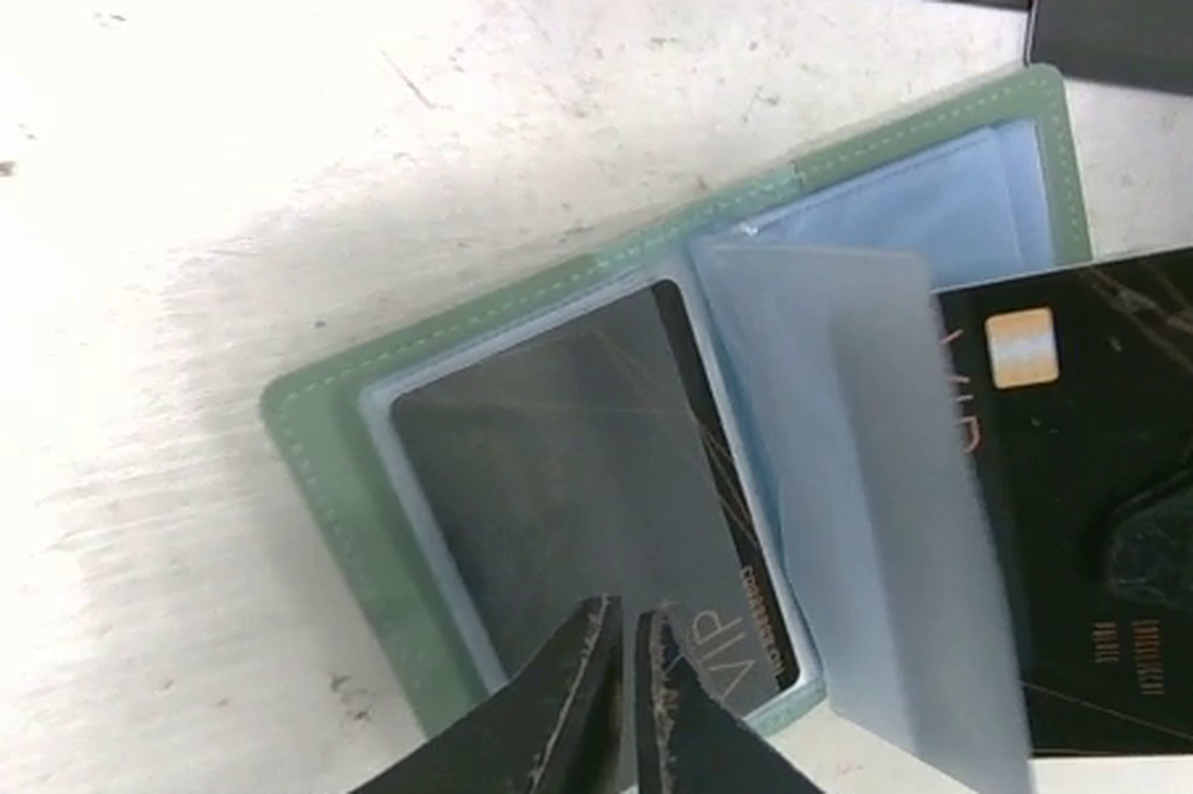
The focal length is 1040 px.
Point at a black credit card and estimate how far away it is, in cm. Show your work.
Location: (571, 457)
Opposite edges: (467, 591), (737, 483)
Apparent span = √((737 − 467)² + (591 − 483)²) = 291 px
True span ≈ 5.4 cm
Depth = focal length × true span ÷ apparent span = 1040 × 5.4 ÷ 291 = 19.3 cm
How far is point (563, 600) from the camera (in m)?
0.194
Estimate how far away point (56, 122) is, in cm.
14.9
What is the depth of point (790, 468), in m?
0.190
